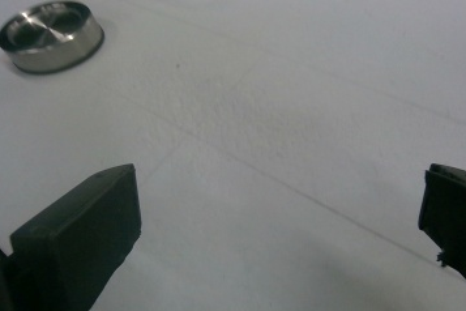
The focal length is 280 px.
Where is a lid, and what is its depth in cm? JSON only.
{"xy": [51, 35], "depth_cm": 21.9}
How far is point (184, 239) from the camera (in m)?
0.147
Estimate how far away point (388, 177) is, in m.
0.159
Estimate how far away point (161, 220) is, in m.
0.153
